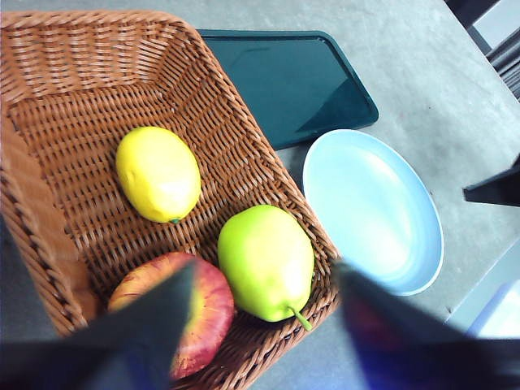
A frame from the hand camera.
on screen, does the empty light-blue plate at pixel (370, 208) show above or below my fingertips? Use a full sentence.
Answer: The empty light-blue plate at pixel (370, 208) appears above the fingertips in the picture.
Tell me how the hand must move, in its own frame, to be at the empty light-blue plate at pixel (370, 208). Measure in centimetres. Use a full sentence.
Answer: Using the gripper's own axes, the move from the fingertips to the empty light-blue plate at pixel (370, 208) is 12.3 centimetres to the right, 9.7 centimetres down and 30.2 centimetres forward.
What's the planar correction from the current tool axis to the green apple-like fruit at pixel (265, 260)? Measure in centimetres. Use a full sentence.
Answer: The in-plane displacement from the gripper axis to the green apple-like fruit at pixel (265, 260) amounts to 0.2 centimetres to the left and 5.7 centimetres down.
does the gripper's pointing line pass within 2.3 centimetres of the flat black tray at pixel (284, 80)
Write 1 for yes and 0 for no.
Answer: 0
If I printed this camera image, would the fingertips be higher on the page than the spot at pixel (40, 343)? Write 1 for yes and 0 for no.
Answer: 1.
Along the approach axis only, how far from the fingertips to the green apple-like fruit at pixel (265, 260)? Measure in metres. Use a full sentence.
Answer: The axial distance from the jaws to the green apple-like fruit at pixel (265, 260) is 0.112 metres.
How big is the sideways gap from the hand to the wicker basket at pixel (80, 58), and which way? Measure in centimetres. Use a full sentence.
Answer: The side-to-side move that centers the gripper on the wicker basket at pixel (80, 58) is 15.2 centimetres to the left.
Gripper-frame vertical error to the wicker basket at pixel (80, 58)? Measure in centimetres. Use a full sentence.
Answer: The TCP, moving up or down in the end effector's frame to center on the wicker basket at pixel (80, 58), needs to go 7.0 centimetres up.
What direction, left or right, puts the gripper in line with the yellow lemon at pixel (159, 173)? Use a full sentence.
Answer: Relative to the end effector, the yellow lemon at pixel (159, 173) falls on the left.
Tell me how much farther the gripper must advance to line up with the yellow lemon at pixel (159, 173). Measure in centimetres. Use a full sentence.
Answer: Only counting the approach direction, the yellow lemon at pixel (159, 173) is forward of the fingertip plane by 14.0 centimetres.
